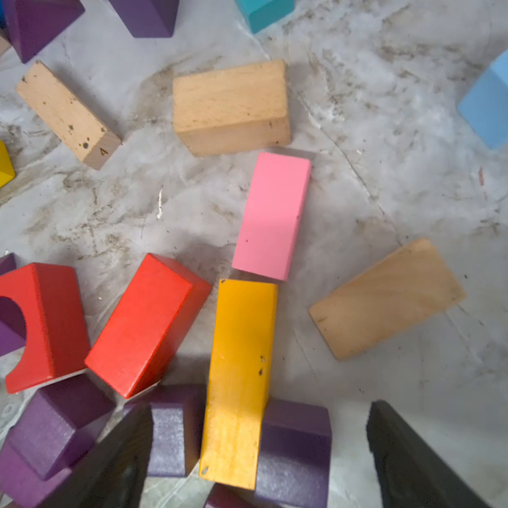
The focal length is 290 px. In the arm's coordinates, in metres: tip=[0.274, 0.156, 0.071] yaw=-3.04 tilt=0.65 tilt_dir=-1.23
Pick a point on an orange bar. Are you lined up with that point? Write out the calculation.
Orange bar: pixel (242, 376)
Going straight down, the gripper lands at: (283, 376)
Gap right in the image ≈ -0.019 m
Gap up in the image ≈ 0.002 m
Image right, in the arm's axes = (cos(yaw), sin(yaw)) = (cos(-3.04), sin(-3.04)) = (-0.995, -0.101)
Image up, in the arm's axes = (-sin(yaw), cos(yaw)) = (0.101, -0.995)
Move = gap right × image right + gap up × image up = -0.019 × (-0.995, -0.101) + 0.002 × (0.101, -0.995) = (0.019, 0.000) m
Goal = tip + move = (0.274, 0.156) + (0.019, 0.000) = (0.293, 0.156) m
Distance to move = √(0.019² + 0.000²) = 0.019 m
Lined up (within 0.02 m)? 0.019 < 0.02, so yes
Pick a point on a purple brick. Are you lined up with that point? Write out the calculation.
Purple brick: pixel (294, 443)
Going straight down, the gripper lands at: (283, 376)
Gap right in the image ≈ 0.007 m
Gap up in the image ≈ -0.019 m
Image right, in the arm's axes = (cos(yaw), sin(yaw)) = (cos(-3.04), sin(-3.04)) = (-0.995, -0.101)
Image up, in the arm's axes = (-sin(yaw), cos(yaw)) = (0.101, -0.995)
Move = gap right × image right + gap up × image up = 0.007 × (-0.995, -0.101) + (-0.019) × (0.101, -0.995) = (-0.009, 0.018) m
Goal = tip + move = (0.274, 0.156) + (-0.009, 0.018) = (0.265, 0.174) m
Distance to move = √((-0.009)² + 0.018²) = 0.02012 m
Lined up (within 0.02 m)? 0.02012 ≥ 0.02, so no
